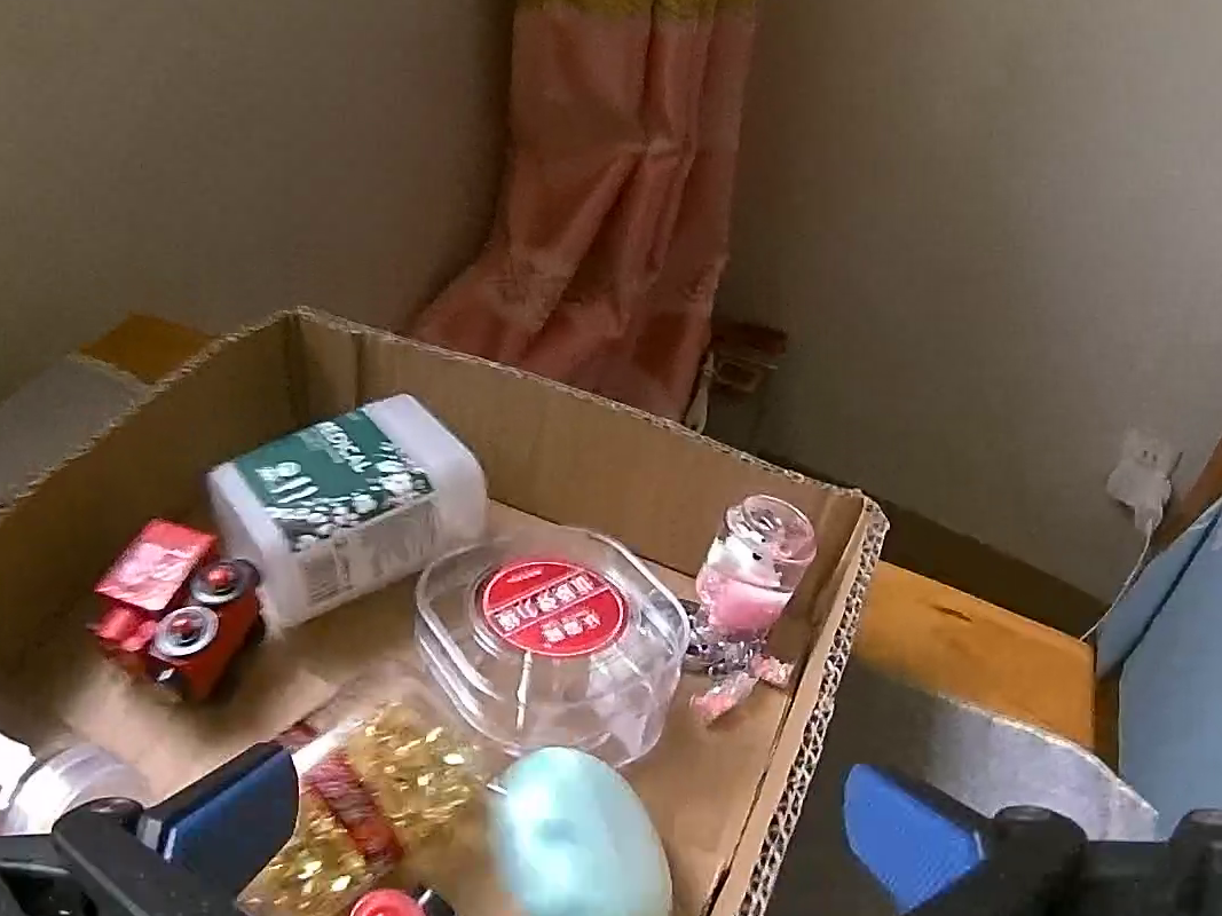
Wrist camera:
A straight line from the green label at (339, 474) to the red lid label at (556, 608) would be 9 centimeters long.
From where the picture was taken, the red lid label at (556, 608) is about 25 centimeters away.
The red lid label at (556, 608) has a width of 4 centimeters.
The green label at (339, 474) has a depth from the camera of 28 centimeters.
